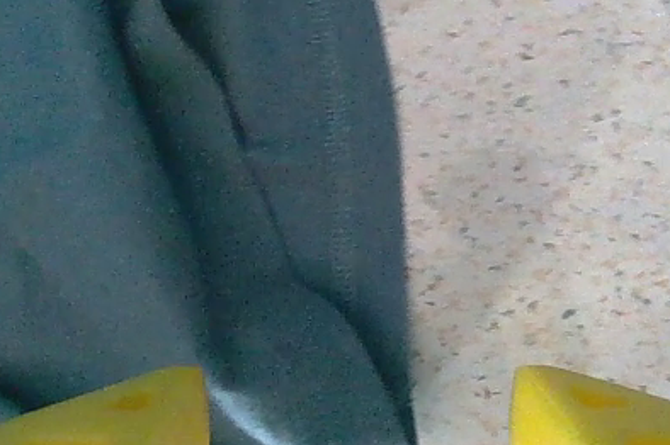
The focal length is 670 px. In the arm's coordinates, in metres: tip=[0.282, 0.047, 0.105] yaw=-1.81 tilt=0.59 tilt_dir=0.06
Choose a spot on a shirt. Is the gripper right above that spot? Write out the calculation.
Shirt: at (55, 131)
Where the gripper would land: (422, 310)
Gap right in the image ≈ -0.089 m
Gap up in the image ≈ 0.048 m
Image right, in the arm's axes = (cos(yaw), sin(yaw)) = (cos(-1.81), sin(-1.81)) = (-0.237, -0.972)
Image up, in the arm's axes = (-sin(yaw), cos(yaw)) = (0.972, -0.237)
Move = gap right × image right + gap up × image up = -0.089 × (-0.237, -0.972) + 0.048 × (0.972, -0.237) = (0.068, 0.075) m
Goal = tip + move = (0.282, 0.047) + (0.068, 0.075) = (0.350, 0.122) m
Length of the move = √(0.068² + 0.075²) = 0.101 m
Lined up (within 0.02 m)? 0.101 ≥ 0.02, so no
